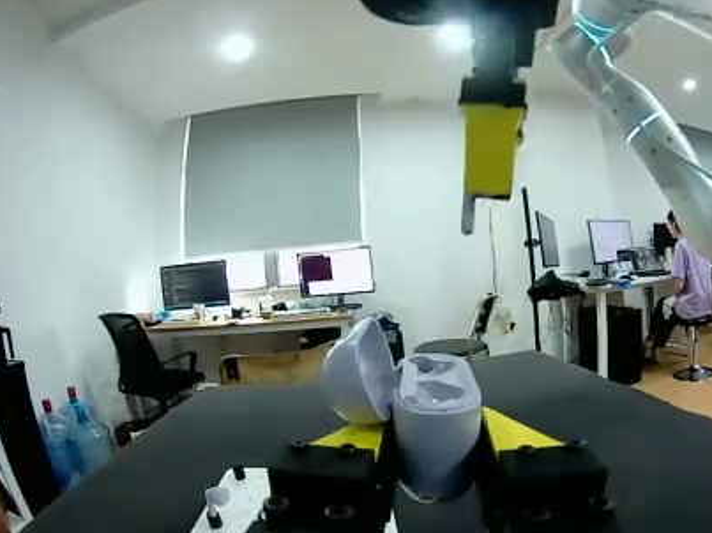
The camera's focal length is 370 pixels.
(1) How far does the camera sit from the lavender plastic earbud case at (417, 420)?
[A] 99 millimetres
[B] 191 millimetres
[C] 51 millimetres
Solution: A
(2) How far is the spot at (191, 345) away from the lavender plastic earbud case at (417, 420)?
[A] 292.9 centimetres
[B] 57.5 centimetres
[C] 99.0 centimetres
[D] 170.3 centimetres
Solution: A
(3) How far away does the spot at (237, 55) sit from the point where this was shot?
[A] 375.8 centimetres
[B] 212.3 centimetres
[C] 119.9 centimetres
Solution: B
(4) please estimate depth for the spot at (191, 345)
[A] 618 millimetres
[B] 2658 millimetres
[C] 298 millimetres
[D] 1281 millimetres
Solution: B
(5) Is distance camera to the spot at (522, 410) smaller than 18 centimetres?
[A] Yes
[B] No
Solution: B
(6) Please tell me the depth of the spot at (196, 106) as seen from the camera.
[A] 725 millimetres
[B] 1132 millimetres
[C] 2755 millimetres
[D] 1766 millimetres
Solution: C
